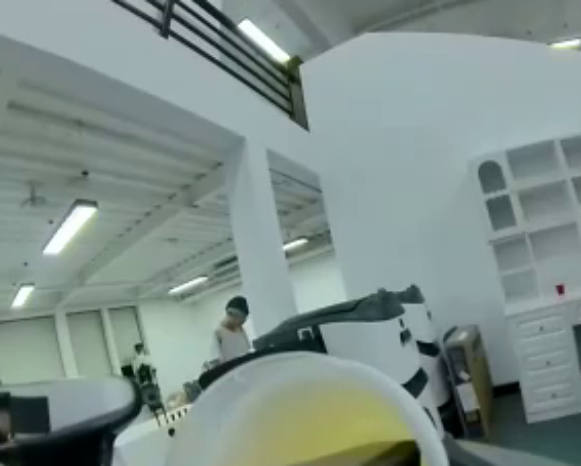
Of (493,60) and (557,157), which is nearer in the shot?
(557,157)

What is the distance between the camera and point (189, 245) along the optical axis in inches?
194.22

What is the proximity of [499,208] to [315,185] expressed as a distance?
6.031 feet

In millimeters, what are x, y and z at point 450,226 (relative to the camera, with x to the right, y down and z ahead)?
(1197, -79, 2161)

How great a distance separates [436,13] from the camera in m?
4.88

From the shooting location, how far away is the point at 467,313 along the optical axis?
2.01 m

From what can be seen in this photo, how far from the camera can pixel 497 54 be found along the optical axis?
2.10 metres

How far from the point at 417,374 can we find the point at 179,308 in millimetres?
5609

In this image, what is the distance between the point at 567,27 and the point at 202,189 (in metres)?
7.51

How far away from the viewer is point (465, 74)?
2.24 m

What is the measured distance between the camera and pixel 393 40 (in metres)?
2.70

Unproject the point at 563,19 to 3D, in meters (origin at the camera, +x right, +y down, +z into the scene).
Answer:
(4.846, -4.812, 4.151)

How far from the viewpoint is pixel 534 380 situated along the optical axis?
1253 mm

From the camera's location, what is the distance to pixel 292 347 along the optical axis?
1179 millimetres

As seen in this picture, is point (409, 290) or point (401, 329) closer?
point (401, 329)

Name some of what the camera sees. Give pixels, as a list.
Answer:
- yellow cup [296,454]

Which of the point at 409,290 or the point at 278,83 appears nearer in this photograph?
the point at 409,290

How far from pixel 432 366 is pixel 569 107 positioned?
2265mm
